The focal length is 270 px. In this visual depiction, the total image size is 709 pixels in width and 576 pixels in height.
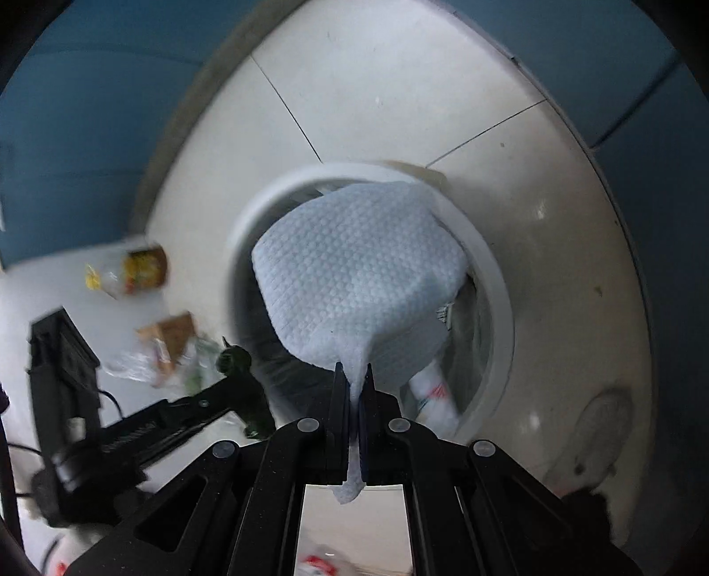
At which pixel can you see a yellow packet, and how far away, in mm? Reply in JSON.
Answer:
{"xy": [138, 270], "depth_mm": 733}

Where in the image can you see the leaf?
(237,359)

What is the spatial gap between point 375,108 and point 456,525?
0.463m

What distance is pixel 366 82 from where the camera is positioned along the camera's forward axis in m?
0.339

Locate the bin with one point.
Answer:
(492, 275)

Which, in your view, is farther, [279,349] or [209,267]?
[209,267]

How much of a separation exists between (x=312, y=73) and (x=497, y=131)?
0.349 meters

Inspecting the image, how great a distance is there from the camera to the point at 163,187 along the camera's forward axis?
2.313 feet

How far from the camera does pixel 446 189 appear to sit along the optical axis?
0.337 meters

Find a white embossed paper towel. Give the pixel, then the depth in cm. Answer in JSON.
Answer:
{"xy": [359, 270], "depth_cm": 11.5}

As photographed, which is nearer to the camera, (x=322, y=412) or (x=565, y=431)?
(x=322, y=412)

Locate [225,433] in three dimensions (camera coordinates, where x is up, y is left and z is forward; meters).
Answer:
(-0.378, 0.364, 0.662)

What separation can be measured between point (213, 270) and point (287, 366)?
20.02 inches

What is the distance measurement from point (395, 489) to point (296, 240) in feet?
2.021

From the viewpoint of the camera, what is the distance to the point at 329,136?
39.8 cm

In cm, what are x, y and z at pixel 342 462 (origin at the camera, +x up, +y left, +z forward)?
(-4.4, 0.3, 6.5)

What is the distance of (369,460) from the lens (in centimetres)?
6.5

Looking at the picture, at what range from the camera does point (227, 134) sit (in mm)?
511

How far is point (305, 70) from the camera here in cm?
38.0

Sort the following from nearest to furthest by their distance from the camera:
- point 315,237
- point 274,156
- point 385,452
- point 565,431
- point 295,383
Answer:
point 385,452, point 315,237, point 295,383, point 565,431, point 274,156

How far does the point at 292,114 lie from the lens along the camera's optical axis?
0.421 metres
